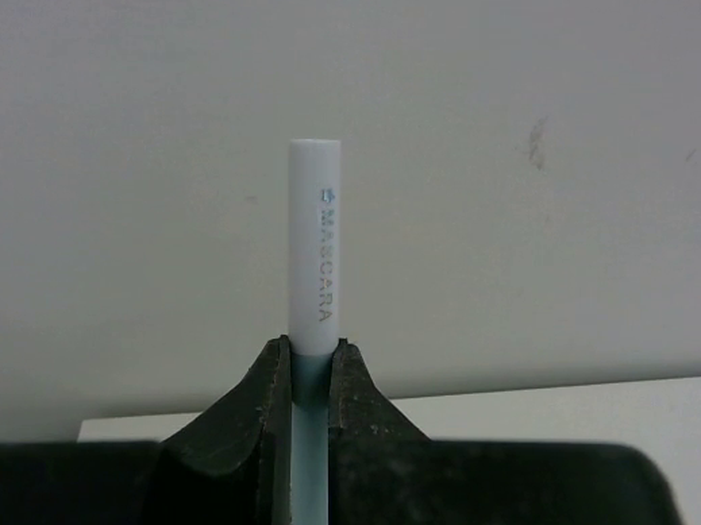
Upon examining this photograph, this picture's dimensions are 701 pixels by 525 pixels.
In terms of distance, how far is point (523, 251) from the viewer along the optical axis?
29.4 cm

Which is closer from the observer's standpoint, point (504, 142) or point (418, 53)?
point (418, 53)

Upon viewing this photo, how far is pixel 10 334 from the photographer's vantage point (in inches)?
11.97

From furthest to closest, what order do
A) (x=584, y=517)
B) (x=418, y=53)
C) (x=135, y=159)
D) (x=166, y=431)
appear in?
(x=166, y=431) → (x=135, y=159) → (x=418, y=53) → (x=584, y=517)

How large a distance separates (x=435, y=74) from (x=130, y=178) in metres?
0.143

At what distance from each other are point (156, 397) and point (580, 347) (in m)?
0.293

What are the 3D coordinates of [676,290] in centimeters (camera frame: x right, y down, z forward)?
(20.1, 1.8, 32.7)

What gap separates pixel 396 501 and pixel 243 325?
11.52 inches

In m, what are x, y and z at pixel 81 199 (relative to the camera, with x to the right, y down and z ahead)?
(-0.126, -0.030, 0.247)

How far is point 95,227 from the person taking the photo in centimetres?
25.9

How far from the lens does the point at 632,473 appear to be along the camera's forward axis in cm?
3.3

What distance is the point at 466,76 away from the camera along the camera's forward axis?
22.4 cm

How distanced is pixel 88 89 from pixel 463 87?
154mm

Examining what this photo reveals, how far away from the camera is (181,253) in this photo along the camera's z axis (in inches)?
10.78

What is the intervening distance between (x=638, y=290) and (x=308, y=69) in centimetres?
24.1

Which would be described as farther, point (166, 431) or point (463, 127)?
point (166, 431)

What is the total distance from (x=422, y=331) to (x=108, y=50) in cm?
22.7

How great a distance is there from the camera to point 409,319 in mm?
324

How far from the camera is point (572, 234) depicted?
11.38 inches

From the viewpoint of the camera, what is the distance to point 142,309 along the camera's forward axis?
29.9 centimetres

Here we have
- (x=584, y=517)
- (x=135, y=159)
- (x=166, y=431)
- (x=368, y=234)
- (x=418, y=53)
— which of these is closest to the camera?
(x=584, y=517)

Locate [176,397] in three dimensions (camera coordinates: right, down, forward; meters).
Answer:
(-0.121, 0.094, 0.360)

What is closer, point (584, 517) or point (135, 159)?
point (584, 517)
